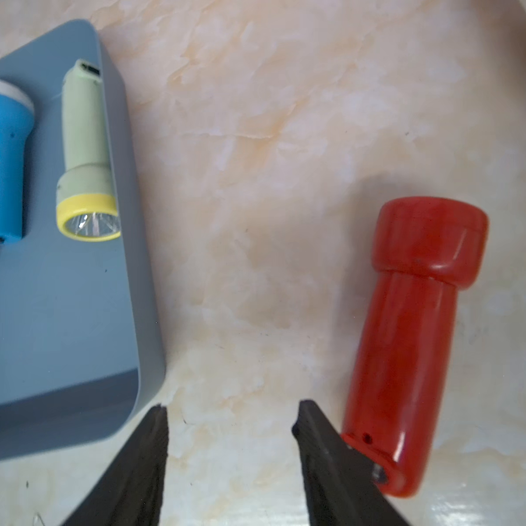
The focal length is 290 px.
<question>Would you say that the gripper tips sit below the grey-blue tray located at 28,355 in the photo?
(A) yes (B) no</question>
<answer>(A) yes</answer>
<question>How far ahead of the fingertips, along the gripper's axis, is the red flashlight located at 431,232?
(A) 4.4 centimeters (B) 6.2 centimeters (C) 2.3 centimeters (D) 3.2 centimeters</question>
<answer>(B) 6.2 centimeters</answer>
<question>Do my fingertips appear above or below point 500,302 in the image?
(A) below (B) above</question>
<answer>(A) below</answer>
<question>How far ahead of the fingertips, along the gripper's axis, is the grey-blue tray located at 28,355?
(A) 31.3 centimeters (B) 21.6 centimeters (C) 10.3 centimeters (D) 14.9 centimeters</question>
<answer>(C) 10.3 centimeters</answer>
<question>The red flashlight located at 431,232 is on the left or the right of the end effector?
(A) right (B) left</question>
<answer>(A) right</answer>
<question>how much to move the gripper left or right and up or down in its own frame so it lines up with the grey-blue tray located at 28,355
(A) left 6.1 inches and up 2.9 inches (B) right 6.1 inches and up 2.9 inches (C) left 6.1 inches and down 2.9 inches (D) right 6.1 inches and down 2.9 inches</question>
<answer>(C) left 6.1 inches and down 2.9 inches</answer>
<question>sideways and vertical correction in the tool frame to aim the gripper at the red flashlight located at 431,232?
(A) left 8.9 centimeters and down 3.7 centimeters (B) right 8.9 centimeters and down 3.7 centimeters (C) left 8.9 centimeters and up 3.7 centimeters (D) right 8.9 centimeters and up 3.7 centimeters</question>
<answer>(D) right 8.9 centimeters and up 3.7 centimeters</answer>
